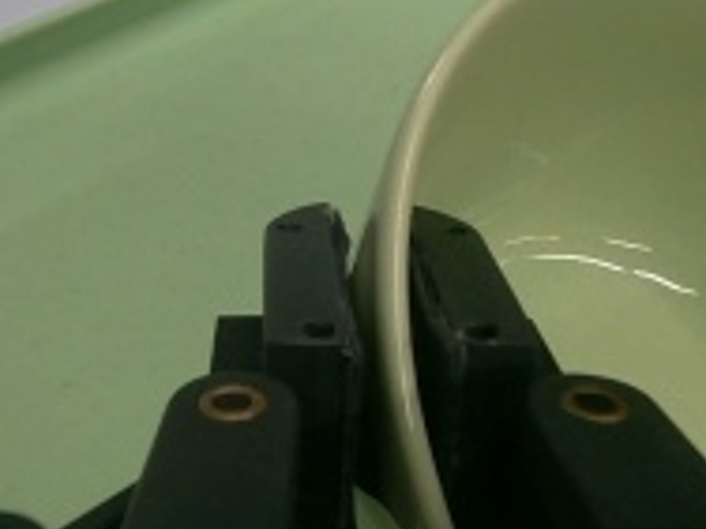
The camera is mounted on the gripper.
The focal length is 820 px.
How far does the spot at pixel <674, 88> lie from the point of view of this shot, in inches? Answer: 4.8 inches
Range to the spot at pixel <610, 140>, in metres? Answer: 0.129 metres
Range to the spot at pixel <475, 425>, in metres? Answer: 0.072 metres
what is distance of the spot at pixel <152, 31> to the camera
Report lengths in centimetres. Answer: 18.2 centimetres
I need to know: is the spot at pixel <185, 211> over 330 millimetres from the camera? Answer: no
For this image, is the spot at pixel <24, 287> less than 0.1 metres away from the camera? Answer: no
